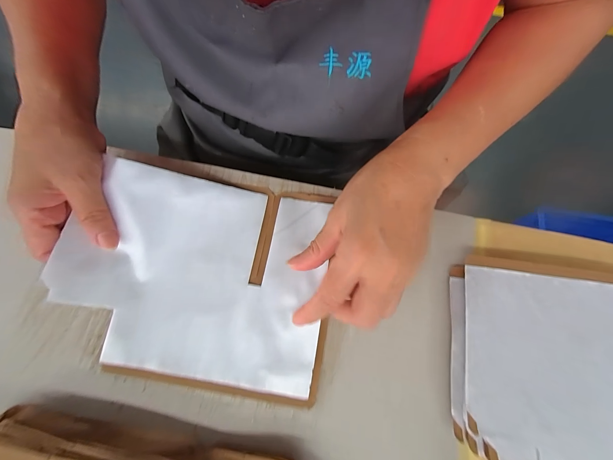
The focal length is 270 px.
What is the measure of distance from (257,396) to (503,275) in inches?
9.61

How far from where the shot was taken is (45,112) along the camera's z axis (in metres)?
0.206

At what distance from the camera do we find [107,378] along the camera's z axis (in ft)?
0.771

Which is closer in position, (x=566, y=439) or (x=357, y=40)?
(x=357, y=40)

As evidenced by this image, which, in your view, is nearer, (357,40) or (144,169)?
(357,40)

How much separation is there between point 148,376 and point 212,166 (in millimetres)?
209

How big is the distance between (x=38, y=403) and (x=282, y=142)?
0.319 meters

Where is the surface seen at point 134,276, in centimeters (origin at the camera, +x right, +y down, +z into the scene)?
(-15.9, 4.3, 24.5)

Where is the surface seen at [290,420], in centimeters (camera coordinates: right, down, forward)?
(-1.4, 16.3, 22.8)

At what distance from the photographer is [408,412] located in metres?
0.228

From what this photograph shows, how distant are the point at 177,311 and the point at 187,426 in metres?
0.094

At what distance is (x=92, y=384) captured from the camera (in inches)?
9.20

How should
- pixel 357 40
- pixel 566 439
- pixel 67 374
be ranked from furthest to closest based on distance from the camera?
pixel 67 374, pixel 566 439, pixel 357 40

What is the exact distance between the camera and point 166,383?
0.237 meters

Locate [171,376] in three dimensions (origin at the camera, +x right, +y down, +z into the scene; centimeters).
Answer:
(-12.1, 13.1, 23.8)

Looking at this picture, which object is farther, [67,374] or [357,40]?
[67,374]

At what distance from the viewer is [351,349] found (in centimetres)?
24.4

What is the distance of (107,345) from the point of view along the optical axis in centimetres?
23.2

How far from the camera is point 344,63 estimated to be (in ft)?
0.622

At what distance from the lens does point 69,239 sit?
0.738 ft

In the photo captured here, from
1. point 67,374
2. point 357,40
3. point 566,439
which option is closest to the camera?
point 357,40

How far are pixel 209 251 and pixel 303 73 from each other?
177 mm

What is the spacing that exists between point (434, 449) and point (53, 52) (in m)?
0.455
